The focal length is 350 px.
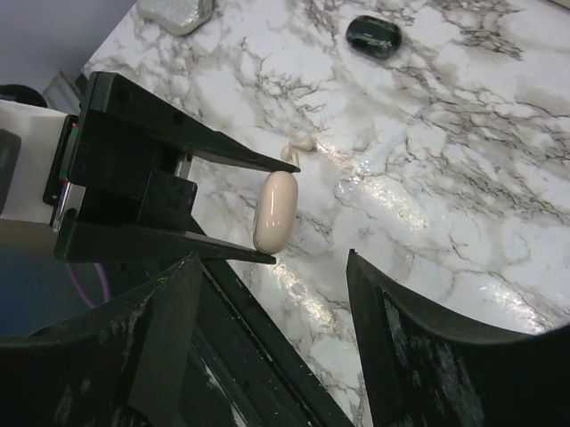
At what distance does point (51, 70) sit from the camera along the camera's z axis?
2.033 feet

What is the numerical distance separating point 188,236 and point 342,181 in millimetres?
221

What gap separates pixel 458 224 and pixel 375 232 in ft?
0.263

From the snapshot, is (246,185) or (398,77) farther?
(246,185)

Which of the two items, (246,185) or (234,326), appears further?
(246,185)

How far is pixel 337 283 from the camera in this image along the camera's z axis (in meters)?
0.372

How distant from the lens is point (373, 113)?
0.396 metres

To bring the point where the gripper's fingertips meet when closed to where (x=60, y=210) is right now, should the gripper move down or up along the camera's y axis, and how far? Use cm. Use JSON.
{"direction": "up", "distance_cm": 2.2}

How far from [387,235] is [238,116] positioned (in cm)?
25.0

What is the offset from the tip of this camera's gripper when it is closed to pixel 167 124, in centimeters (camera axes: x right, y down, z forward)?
(-6.2, -7.2, 5.0)

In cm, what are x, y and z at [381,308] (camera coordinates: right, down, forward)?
(2.5, 2.5, 9.4)

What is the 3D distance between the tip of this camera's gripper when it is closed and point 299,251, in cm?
24.7

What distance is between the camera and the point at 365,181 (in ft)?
1.257

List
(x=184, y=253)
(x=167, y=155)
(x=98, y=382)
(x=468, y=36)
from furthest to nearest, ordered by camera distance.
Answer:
(x=468, y=36) → (x=167, y=155) → (x=184, y=253) → (x=98, y=382)

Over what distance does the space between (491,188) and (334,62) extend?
23.2 centimetres

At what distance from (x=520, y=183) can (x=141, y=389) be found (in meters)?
0.359

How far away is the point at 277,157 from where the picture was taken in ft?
1.411

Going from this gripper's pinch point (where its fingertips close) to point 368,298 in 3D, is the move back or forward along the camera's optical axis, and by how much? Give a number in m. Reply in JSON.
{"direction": "back", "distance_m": 0.039}

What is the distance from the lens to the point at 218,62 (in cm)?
49.7

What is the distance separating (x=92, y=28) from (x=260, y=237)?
2.029ft

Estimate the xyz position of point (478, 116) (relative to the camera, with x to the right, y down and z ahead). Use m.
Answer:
(0.195, -0.100, 0.353)

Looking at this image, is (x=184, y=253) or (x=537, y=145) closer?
(x=184, y=253)

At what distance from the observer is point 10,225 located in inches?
23.44

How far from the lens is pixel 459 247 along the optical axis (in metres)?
0.335

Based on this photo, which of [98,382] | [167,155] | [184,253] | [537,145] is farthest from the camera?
[537,145]

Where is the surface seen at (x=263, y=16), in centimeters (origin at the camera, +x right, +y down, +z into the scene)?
(-3.4, -27.8, 48.5)

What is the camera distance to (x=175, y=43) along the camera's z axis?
21.21 inches
